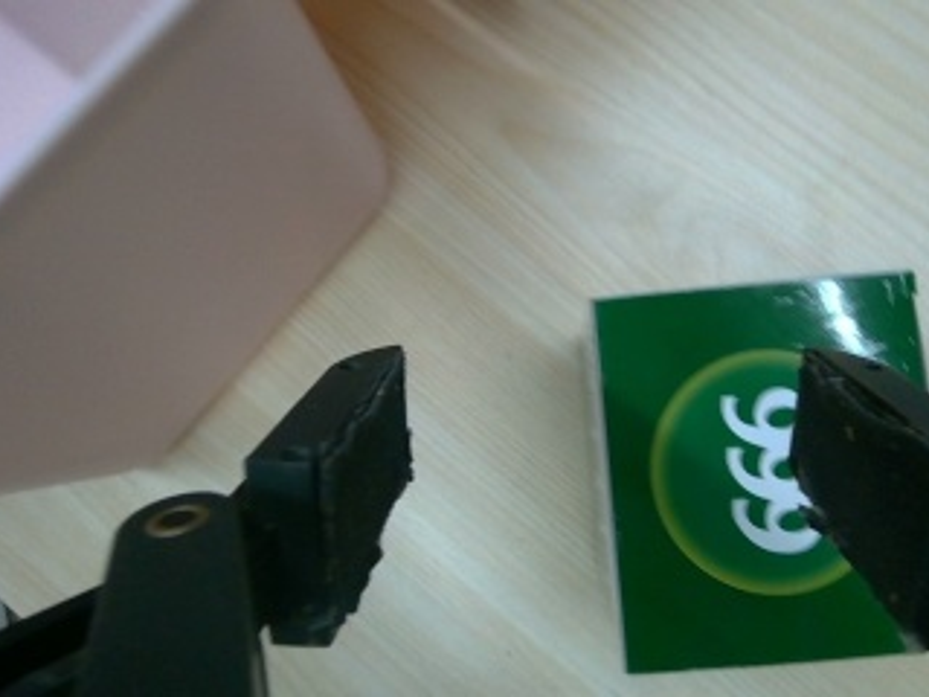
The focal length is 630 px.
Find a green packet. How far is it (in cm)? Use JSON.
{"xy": [744, 593], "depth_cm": 14.0}
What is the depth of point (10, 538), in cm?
21.9
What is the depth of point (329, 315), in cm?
22.4
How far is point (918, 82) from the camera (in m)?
0.228
